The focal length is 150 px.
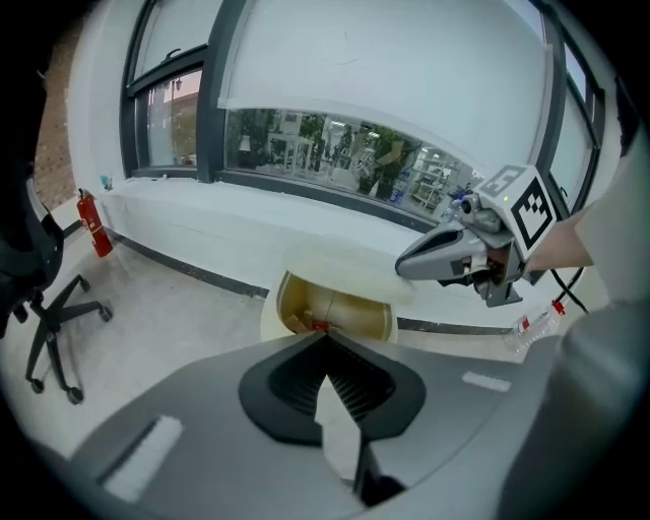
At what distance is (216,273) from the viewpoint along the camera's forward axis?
22.75 inches

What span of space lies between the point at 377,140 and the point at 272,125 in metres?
0.484

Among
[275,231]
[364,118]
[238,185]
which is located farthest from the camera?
[238,185]

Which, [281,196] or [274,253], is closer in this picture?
[274,253]

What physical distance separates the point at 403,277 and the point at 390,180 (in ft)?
2.199

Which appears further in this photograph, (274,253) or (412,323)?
(412,323)

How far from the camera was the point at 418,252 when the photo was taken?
17.9cm

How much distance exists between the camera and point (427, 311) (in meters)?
0.557

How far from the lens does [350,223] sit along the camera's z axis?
54.3cm

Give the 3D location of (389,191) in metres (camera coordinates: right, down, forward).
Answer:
(0.322, -0.332, 0.701)

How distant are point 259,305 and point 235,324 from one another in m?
0.129

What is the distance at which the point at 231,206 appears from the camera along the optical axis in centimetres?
45.6

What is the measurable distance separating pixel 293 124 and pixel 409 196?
66.1cm

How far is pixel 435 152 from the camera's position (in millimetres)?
532

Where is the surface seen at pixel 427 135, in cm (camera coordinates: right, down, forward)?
(43.6, -52.3, 47.9)

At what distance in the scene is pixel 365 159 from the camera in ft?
2.050

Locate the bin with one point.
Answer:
(376, 318)

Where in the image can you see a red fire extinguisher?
(98, 226)

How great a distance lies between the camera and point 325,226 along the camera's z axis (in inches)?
18.74
